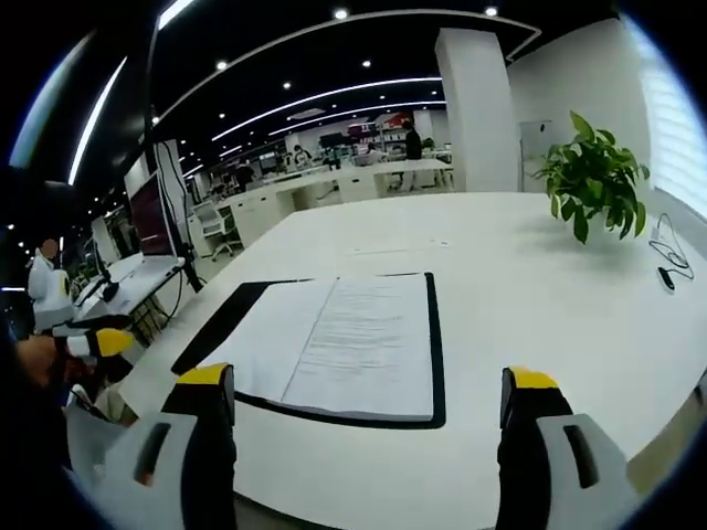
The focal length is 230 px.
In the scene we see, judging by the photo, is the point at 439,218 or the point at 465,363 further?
the point at 439,218

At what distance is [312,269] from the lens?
1.883 feet

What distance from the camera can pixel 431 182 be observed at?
464.2cm

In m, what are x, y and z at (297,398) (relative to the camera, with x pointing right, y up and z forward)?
(-0.082, -0.160, 0.254)

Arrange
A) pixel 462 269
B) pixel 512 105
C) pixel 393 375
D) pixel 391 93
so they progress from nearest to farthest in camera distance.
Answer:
pixel 393 375, pixel 462 269, pixel 512 105, pixel 391 93

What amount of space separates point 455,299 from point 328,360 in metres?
0.235

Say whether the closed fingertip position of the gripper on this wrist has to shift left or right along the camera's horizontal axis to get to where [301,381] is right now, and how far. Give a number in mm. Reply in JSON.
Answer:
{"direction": "left", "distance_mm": 86}

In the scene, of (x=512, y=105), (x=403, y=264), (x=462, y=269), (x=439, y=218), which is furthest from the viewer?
(x=512, y=105)

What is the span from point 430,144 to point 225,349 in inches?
228.38

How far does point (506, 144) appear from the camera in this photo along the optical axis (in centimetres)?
210.0

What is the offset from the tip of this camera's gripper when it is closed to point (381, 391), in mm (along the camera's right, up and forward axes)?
(18, -81, 123)

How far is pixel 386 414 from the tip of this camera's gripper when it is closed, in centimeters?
13.7

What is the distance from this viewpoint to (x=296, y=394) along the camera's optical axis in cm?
26.0

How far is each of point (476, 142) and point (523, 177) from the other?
50.11 inches

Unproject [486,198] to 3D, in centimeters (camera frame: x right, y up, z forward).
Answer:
(56.0, 32.7, 91.4)

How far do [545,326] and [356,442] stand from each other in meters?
0.318

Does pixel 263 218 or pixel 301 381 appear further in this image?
pixel 263 218

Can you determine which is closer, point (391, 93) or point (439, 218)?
point (439, 218)

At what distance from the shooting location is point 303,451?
7.78 inches

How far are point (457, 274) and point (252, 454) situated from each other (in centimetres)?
46.5

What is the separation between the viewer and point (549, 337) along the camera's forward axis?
0.844 ft

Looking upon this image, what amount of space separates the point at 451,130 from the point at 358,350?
10.388 ft

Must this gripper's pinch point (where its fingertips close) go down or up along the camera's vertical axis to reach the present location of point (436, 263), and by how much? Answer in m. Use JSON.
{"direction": "up", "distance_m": 0.078}

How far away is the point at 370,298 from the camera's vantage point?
0.414 meters

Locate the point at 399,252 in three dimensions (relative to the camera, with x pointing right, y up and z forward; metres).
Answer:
(0.092, 0.046, 0.576)

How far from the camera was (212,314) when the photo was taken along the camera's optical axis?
470 mm

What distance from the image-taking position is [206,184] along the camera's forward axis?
471.7 cm
